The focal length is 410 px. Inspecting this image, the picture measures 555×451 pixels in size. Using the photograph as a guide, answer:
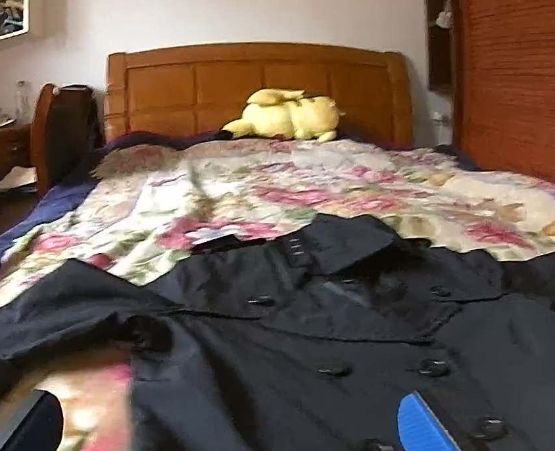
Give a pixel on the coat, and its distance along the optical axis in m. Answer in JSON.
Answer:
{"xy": [305, 400], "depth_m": 0.275}

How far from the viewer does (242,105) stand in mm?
1730

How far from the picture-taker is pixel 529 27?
3.487 feet

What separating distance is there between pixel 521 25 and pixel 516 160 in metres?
0.485

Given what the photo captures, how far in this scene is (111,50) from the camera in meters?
1.657

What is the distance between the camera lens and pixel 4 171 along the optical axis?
4.576 feet

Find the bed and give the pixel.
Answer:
(371,183)

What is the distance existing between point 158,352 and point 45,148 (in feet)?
3.112

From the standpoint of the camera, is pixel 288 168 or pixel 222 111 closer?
pixel 288 168

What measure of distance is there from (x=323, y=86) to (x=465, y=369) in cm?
164.3

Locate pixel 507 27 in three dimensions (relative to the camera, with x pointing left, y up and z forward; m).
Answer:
(-0.844, 0.741, 1.175)

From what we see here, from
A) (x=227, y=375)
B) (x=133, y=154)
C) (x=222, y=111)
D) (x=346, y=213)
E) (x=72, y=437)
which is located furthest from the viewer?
(x=222, y=111)

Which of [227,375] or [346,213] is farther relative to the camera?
[346,213]

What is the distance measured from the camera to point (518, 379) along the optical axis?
29.3cm

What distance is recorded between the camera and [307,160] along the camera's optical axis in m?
1.381

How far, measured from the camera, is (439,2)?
1710 mm

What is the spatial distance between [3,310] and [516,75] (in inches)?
61.00

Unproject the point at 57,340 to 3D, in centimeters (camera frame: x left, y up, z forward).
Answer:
(19.1, -9.6, 30.7)

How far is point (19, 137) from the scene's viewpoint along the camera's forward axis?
59.38 inches
